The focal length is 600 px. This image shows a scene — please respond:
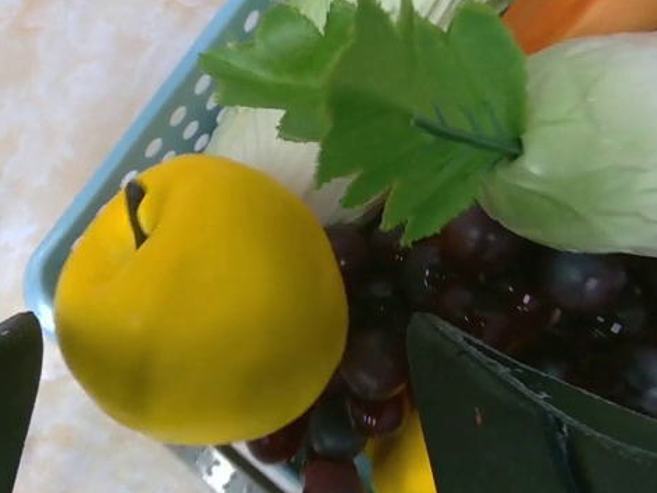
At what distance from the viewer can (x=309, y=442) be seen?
0.205m

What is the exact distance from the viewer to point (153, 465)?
273mm

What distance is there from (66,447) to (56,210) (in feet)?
0.382

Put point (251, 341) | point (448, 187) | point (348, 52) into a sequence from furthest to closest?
1. point (251, 341)
2. point (448, 187)
3. point (348, 52)

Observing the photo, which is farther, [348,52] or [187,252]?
[187,252]

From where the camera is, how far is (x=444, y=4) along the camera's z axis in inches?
7.03

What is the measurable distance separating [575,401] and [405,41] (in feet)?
0.200

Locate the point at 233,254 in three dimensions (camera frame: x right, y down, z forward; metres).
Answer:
(-0.023, 0.002, 0.142)

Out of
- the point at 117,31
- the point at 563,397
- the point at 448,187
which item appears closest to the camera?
the point at 563,397

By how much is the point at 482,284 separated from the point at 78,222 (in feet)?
0.440

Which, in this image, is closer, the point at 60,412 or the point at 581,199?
the point at 581,199

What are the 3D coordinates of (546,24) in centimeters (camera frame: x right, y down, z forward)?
(5.4, -5.6, 15.9)

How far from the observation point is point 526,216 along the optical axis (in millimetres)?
133

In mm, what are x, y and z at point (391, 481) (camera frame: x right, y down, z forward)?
(21, 81, 214)

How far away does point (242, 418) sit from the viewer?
0.149m

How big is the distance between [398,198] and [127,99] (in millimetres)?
225

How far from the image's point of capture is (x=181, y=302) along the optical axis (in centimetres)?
13.6

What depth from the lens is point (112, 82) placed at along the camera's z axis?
0.294 metres

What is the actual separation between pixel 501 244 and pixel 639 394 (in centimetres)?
4.9

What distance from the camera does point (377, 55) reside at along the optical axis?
0.280ft

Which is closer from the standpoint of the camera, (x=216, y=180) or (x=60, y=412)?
(x=216, y=180)

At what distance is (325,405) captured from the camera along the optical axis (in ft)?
0.666

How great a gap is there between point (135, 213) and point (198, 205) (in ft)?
0.051
